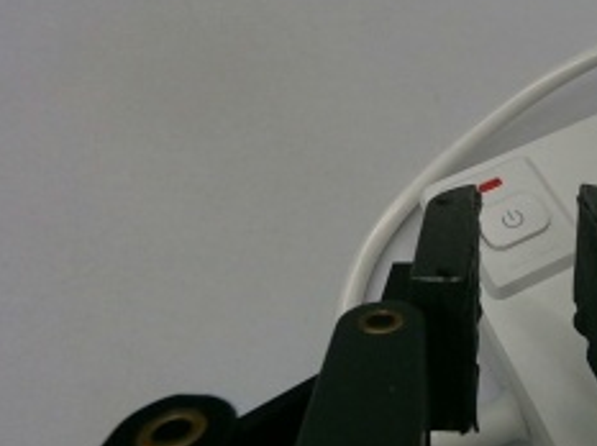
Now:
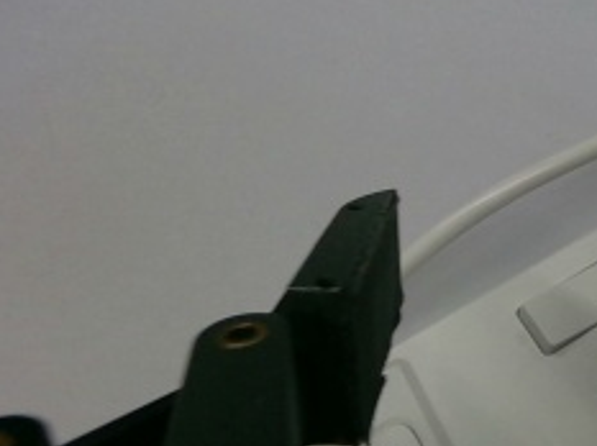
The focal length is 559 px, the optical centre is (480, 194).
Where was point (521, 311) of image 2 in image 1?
out of view
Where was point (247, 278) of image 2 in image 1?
[372, 123]
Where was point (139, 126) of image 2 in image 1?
[270, 12]
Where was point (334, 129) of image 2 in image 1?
[442, 20]
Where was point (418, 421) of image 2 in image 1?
[540, 194]
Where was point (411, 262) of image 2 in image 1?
[523, 101]
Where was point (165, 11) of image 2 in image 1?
out of view
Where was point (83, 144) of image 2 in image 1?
[222, 24]
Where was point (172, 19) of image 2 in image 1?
out of view
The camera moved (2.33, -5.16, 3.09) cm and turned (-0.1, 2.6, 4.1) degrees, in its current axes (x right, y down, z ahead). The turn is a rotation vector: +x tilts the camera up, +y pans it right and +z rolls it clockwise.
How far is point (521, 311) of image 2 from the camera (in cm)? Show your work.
Same point in image 1: out of view, so can't triangulate
Depth by eye ≈ 13.8 cm
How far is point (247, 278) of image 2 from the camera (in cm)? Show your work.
Same point in image 1: (372, 123)
Lens distortion: small
Corrected for the turn = (372, 123) rotated by (0.1, -2.6, -4.1) degrees = (341, 130)
Disparity in y = 130 - 278 = -148 px
Pixels from centre = 130 - 194 = -64 px
Depth = (focal length * move down - pixels from centre * move ahead) / disparity = (559 * (-5.16) - (-64) * 3.09) / (-148) = (-2884.44 - (-197.76)) / (-148) = -2686.68 / (-148) = 18.2 cm
